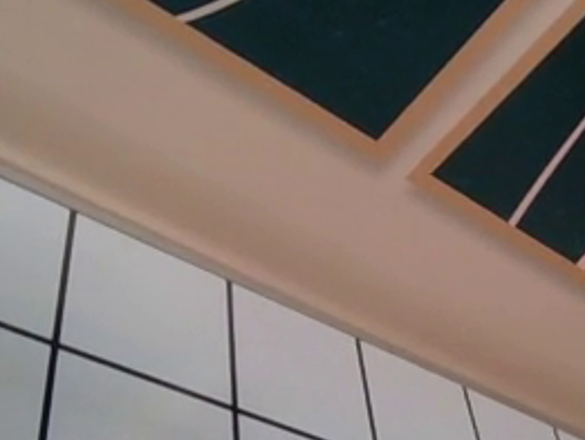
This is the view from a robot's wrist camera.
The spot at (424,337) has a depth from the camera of 0.626 m.
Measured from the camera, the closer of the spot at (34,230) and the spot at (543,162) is the spot at (34,230).
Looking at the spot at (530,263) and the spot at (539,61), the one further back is the spot at (530,263).
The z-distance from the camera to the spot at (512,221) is 0.576 m.
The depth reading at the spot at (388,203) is 0.558 m.
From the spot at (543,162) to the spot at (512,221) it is 0.047 m.
